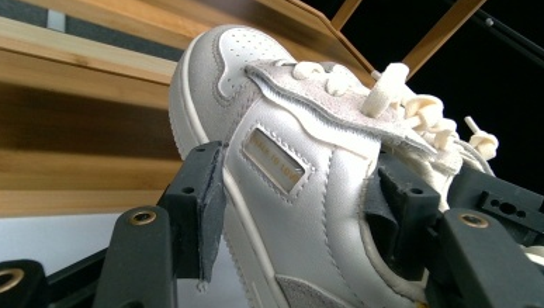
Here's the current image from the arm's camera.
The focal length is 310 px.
<question>Identify the one closer to the camera: the spot at pixel [18, 31] or the spot at pixel [167, 222].</question>
<answer>the spot at pixel [167, 222]</answer>
<question>Where along the depth axis is the spot at pixel [381, 222], counting from the camera in centimetres?</question>
<answer>approx. 7.6 cm</answer>
<question>Is the spot at pixel [346, 85] nearer than 20 cm to the camera or not?</question>
<answer>yes</answer>
<question>For this image, determine the depth of the spot at pixel [264, 305]. In centimetres, please.</question>
<answer>approx. 8.4 cm</answer>
<question>Would the spot at pixel [304, 224] be more than 6 cm from the camera in this shot?</question>
<answer>yes</answer>
<question>From the camera, how far is the spot at pixel [110, 121] in centimetres?</question>
<answer>approx. 34.1 cm</answer>
